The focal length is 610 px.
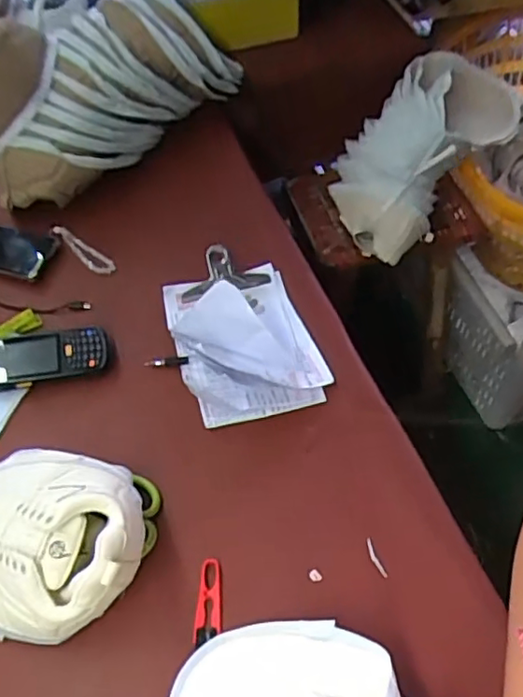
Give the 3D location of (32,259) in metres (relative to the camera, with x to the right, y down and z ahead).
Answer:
(-0.305, -0.114, 0.856)

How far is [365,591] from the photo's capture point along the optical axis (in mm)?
594

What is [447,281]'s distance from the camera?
49.04 inches

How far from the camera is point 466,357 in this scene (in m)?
1.40

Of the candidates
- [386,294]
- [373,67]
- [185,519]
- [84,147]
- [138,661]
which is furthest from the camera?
[386,294]

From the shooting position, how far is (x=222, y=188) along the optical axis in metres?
1.09

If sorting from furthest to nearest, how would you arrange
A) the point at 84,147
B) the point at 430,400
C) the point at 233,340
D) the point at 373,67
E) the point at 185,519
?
the point at 430,400
the point at 373,67
the point at 84,147
the point at 233,340
the point at 185,519

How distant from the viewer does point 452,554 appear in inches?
24.22

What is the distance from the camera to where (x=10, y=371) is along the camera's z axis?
2.393ft

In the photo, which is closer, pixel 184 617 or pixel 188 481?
pixel 184 617

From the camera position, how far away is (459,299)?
1.30 metres

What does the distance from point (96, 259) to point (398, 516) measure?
52.3 cm

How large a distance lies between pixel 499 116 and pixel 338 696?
94.7cm

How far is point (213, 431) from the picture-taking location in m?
0.70

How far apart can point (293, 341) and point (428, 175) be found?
0.46 meters

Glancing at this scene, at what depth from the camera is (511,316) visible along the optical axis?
1.27m

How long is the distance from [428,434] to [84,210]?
3.129ft

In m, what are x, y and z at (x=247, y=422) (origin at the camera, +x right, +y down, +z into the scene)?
(-0.015, 0.087, 0.711)

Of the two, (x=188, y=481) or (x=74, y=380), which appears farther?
(x=74, y=380)

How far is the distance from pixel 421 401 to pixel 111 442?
0.96 metres

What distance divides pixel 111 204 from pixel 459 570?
70.9 centimetres

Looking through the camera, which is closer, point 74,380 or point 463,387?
point 74,380

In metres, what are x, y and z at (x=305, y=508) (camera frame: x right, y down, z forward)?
(0.049, 0.177, 0.656)
